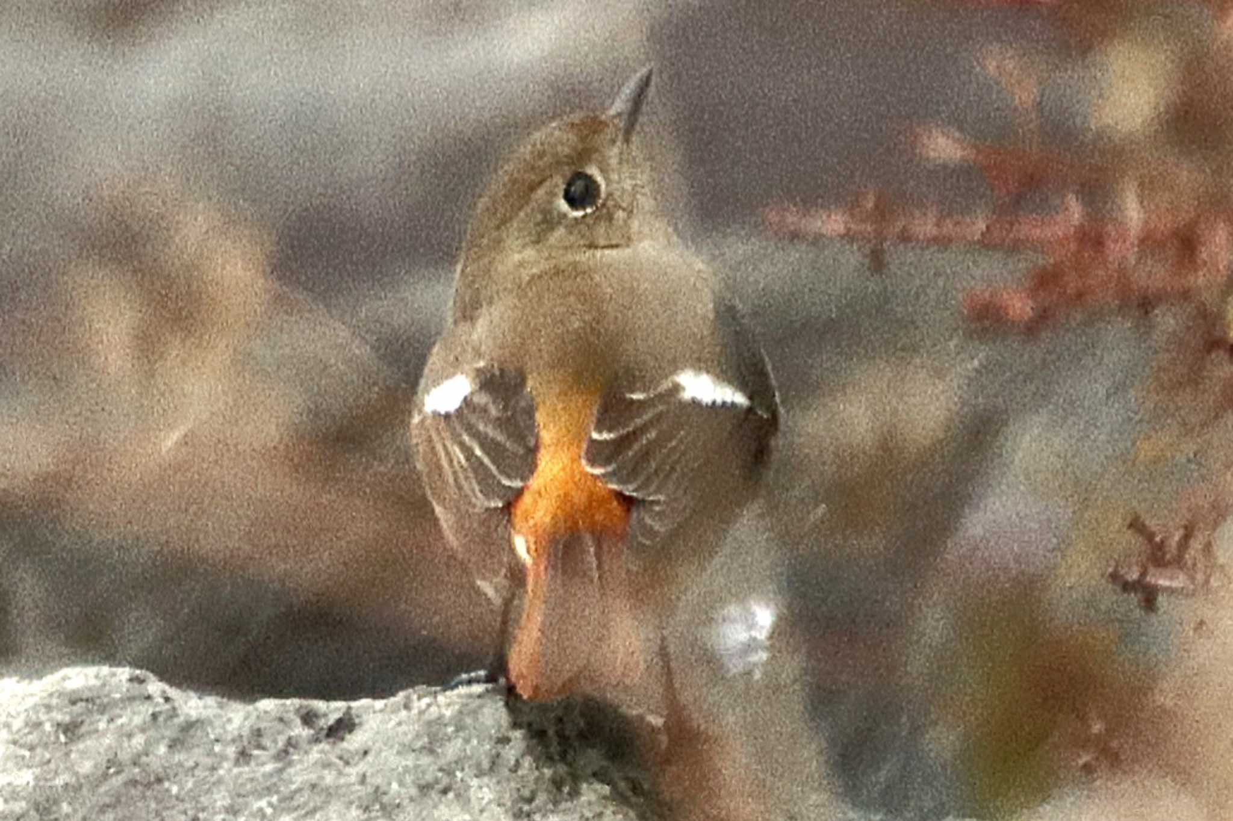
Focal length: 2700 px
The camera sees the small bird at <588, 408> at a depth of 53.4 cm.
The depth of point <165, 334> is 57.2 cm.
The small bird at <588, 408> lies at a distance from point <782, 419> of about 4.7 cm.
